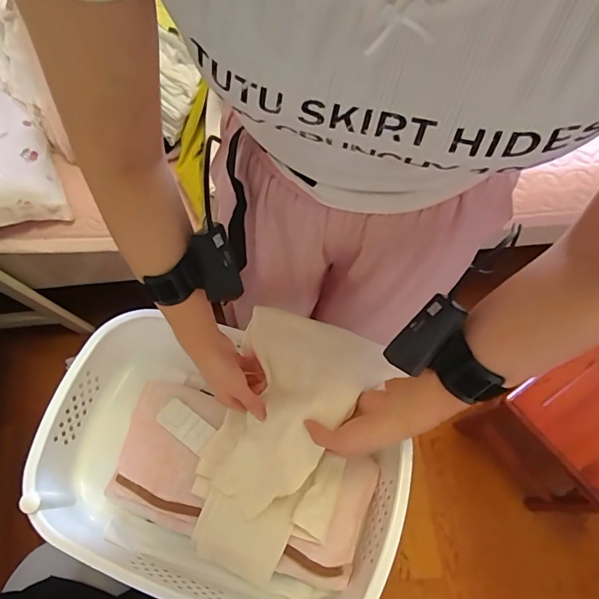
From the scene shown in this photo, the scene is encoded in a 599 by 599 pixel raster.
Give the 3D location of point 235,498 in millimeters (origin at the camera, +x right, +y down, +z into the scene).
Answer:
(-80, 246, 500)

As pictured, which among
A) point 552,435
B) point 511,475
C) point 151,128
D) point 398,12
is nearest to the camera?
point 398,12

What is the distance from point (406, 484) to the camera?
498mm

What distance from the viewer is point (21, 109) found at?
0.90 m

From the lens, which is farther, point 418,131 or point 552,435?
point 552,435

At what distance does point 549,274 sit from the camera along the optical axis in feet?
1.15

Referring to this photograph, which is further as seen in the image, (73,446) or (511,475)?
(511,475)

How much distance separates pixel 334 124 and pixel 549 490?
117.1 cm

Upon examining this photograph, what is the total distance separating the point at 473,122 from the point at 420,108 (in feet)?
0.09

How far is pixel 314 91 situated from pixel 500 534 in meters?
1.21

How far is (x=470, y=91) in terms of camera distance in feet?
0.76

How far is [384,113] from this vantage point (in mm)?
252

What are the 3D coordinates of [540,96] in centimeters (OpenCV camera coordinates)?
(10.4, -8.8, 23.1)

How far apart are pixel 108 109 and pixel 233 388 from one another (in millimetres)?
298

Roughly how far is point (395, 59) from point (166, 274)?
259mm

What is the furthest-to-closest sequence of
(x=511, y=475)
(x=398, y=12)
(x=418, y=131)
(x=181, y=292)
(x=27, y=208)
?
(x=511, y=475), (x=27, y=208), (x=181, y=292), (x=418, y=131), (x=398, y=12)

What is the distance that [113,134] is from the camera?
311mm

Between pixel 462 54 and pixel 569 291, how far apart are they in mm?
191

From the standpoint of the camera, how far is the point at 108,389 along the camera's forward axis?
0.58 metres

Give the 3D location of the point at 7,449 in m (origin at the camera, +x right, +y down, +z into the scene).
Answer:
(-0.815, 0.418, 1.057)

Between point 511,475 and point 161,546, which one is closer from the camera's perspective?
point 161,546

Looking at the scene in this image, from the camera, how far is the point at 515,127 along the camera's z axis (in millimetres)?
245

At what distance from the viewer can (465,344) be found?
15.52 inches
